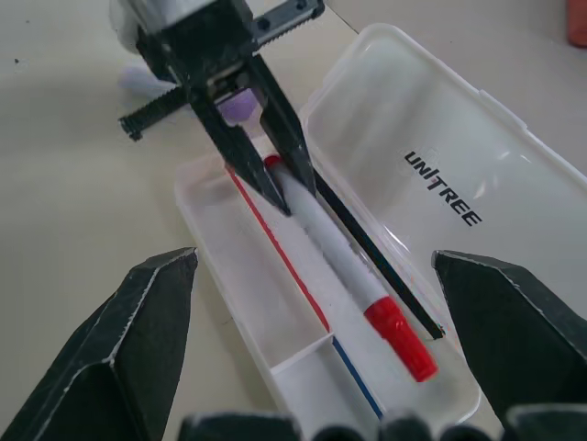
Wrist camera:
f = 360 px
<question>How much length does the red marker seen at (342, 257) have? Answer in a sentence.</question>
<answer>From one end to the other, the red marker seen at (342, 257) is roughly 12 centimeters.</answer>
